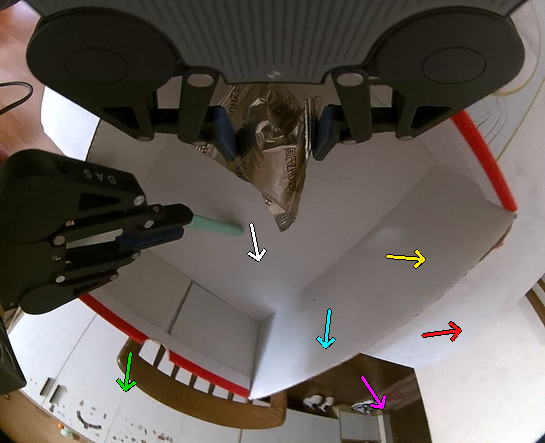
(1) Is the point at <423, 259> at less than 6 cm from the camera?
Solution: No.
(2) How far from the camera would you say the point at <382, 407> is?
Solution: 201.9 cm.
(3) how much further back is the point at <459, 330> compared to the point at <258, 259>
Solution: Estimated 4.4 cm.
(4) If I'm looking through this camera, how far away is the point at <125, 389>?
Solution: I'd estimate 109.4 cm.
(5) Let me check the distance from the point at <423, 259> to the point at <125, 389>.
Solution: I get 172.8 cm.
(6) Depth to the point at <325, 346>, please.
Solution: The camera is 18.4 cm from the point at <325, 346>.
